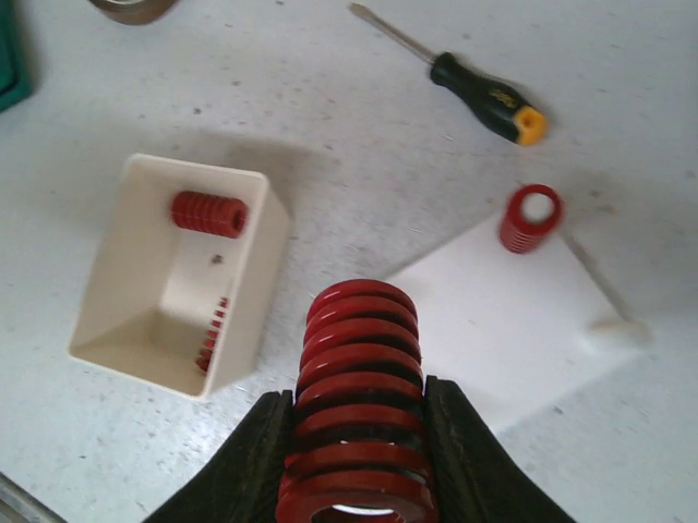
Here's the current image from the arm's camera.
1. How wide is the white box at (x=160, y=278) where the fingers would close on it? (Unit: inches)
4.7 inches
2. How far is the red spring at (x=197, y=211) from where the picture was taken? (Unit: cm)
32.1 centimeters
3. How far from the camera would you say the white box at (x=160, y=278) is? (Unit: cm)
34.0 centimeters
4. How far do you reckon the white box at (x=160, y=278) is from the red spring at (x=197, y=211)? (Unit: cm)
6.6 centimeters
